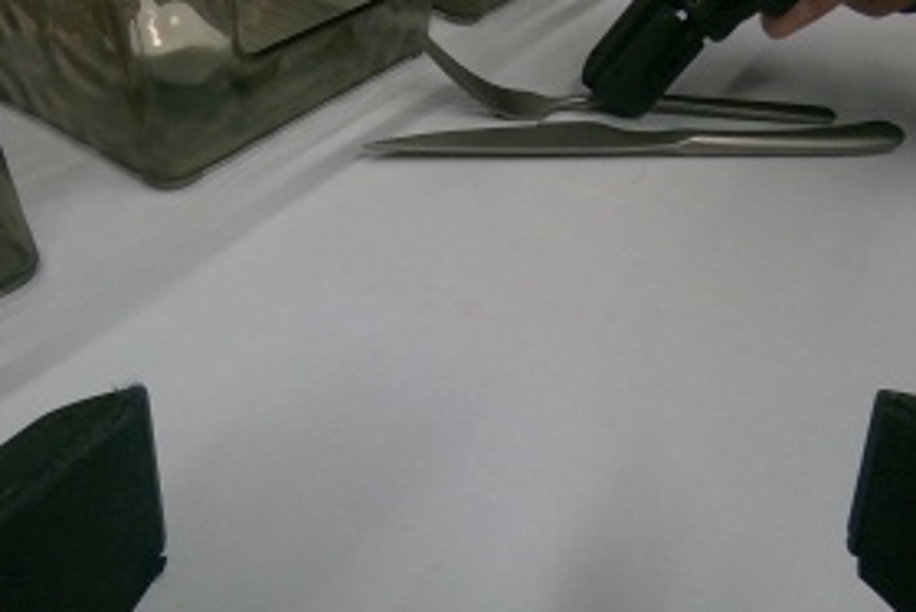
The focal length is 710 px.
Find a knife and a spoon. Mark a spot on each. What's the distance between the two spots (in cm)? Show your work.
Knife: pixel (577, 139), depth ≈ 27.3 cm
Spoon: pixel (178, 44), depth ≈ 20.1 cm
Difference across the image ≈ 12.7 cm
Depth difference = 27.3 - 20.1 = 7.2 cm
Total distance = √(difference across the image² + depth difference²) = √(12.7² + 7.2²) = 14.6 cm
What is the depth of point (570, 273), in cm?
22.7
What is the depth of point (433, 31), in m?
0.33
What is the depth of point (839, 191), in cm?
27.7
